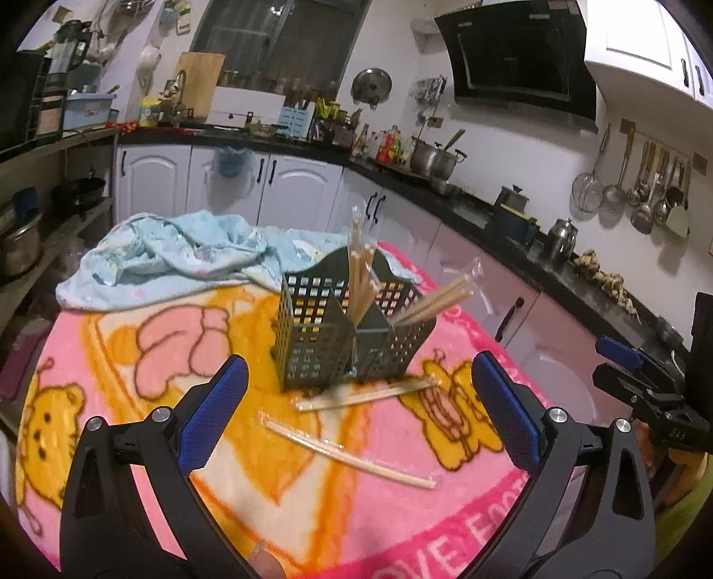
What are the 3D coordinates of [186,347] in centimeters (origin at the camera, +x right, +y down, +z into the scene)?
(-21.8, 8.2, 29.9)

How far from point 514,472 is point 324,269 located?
369 mm

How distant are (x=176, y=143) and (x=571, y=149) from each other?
1.795 meters

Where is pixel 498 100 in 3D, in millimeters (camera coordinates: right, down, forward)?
(718, -920, 1017)

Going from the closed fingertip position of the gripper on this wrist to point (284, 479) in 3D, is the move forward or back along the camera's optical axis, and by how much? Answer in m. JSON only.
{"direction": "forward", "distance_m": 0.074}

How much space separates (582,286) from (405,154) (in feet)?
4.743

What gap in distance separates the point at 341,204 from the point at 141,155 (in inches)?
43.87

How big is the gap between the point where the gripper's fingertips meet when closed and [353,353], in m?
0.192

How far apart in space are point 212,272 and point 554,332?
0.686m

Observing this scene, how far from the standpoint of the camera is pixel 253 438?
23.3cm

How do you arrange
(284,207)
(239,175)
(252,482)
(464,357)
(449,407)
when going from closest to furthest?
1. (252,482)
2. (449,407)
3. (464,357)
4. (239,175)
5. (284,207)

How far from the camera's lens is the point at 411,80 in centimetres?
169.2

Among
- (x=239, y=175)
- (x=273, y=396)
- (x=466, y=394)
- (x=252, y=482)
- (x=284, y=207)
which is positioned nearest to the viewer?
(x=252, y=482)

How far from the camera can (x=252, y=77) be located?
1.380m

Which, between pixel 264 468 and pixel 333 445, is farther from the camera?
pixel 333 445

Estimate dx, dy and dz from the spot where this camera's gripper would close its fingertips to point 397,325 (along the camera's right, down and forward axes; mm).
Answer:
(47, 13, 176)

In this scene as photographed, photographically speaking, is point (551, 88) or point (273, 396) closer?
point (273, 396)

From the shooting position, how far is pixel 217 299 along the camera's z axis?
15.59 inches

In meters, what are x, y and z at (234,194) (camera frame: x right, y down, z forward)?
(-0.626, -0.456, 1.262)

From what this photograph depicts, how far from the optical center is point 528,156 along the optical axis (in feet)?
3.288

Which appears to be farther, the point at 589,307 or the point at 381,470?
the point at 589,307

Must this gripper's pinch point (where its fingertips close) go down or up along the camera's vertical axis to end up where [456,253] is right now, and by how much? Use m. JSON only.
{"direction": "up", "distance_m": 0.122}

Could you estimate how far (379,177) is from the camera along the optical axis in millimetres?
1103

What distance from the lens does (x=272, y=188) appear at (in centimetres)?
133.0

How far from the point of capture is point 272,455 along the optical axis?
0.732 ft

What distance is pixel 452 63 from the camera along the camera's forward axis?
43.86 inches

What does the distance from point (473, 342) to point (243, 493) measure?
1.524 feet
